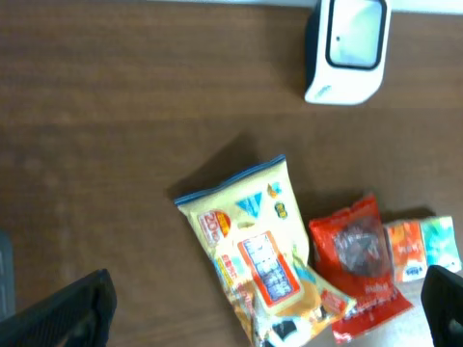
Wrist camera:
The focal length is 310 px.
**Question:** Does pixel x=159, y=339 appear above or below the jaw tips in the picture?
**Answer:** Below.

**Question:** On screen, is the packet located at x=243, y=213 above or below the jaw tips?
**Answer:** Above.

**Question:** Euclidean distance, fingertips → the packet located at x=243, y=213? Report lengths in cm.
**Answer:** About 25.9 cm.

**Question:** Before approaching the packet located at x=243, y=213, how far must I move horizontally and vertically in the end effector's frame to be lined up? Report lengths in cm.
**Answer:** 3.1 cm to the left, 12.3 cm down.

